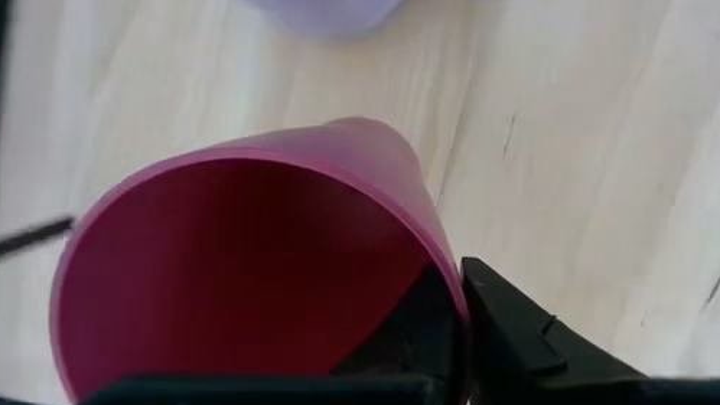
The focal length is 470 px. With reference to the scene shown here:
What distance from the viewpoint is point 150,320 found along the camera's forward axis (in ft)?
0.373

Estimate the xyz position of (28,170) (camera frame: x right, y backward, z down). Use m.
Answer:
(-0.215, -0.321, -0.021)

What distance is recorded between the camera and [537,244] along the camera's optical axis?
0.296 metres

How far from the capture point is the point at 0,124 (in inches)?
12.48

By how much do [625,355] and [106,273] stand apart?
32.2 centimetres

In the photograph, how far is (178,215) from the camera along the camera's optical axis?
4.78 inches

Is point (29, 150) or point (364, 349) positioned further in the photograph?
point (29, 150)

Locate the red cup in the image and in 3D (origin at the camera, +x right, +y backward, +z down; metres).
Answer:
[248,280], at (-0.034, -0.148, 0.024)

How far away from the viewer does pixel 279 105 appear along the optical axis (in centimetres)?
29.4

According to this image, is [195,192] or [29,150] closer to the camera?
[195,192]

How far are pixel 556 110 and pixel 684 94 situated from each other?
8.0cm

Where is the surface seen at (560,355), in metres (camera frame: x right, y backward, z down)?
(0.026, -0.059, 0.020)

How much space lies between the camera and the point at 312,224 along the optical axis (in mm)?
174

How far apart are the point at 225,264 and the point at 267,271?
0.055 feet

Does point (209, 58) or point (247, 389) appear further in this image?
point (209, 58)

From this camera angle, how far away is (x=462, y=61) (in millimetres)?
278

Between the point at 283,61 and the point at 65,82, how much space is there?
0.456ft

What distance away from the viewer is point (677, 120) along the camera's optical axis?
10.65 inches
